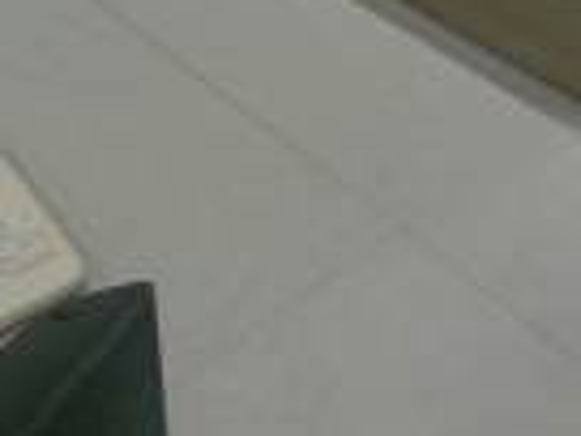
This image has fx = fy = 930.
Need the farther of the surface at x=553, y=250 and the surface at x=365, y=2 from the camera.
surface at x=365, y=2
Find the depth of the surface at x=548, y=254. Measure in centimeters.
18.8
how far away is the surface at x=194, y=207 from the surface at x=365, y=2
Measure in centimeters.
8.6
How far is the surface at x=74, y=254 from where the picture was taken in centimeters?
19.3
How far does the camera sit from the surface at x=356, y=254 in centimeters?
19.3
